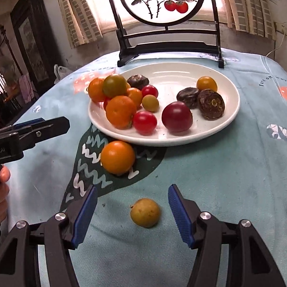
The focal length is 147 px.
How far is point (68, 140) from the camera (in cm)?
24.4
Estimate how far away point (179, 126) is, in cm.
16.6
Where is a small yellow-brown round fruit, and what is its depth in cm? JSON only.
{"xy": [145, 212], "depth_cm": 11.3}
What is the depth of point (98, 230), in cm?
13.0
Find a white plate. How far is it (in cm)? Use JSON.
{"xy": [228, 116], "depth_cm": 15.2}
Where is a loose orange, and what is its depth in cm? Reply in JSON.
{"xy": [117, 157], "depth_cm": 15.4}
